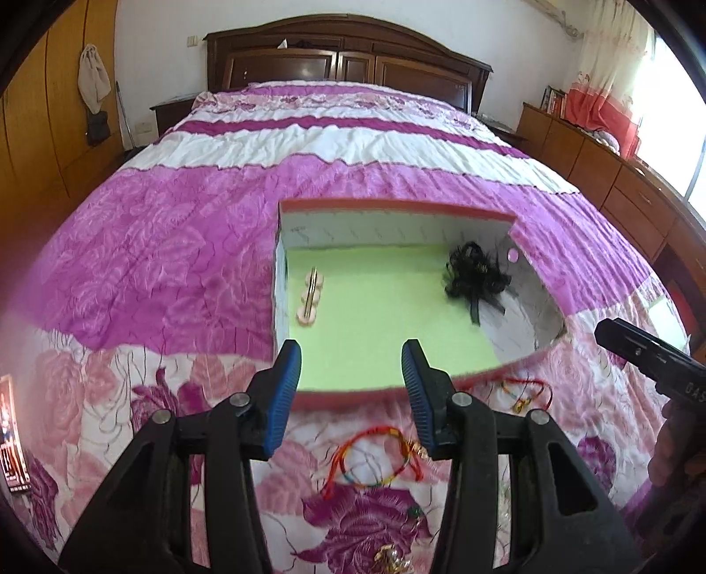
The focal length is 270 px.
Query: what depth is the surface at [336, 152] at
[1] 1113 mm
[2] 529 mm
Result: 2
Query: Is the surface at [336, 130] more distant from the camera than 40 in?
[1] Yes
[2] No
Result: 2
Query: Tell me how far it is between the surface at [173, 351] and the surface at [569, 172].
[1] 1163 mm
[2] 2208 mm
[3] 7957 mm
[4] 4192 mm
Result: 2
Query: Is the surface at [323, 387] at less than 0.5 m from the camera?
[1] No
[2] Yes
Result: 2
